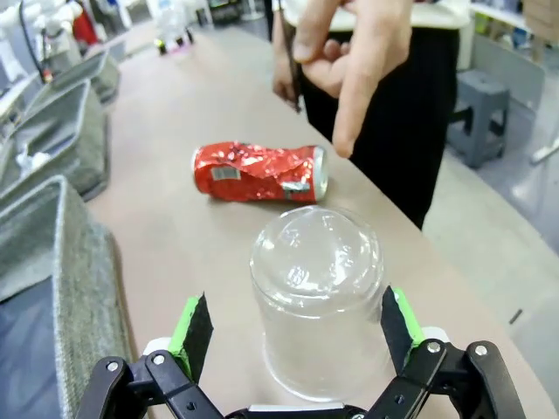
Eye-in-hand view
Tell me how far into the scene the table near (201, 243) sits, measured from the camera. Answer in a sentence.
In camera coordinates, the table has a depth of 0.29 metres.

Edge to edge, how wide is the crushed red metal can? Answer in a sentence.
The physical width of the crushed red metal can comes out to 0.05 metres.

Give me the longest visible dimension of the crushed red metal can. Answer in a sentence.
At its longest, the crushed red metal can measures roughly 0.13 metres.

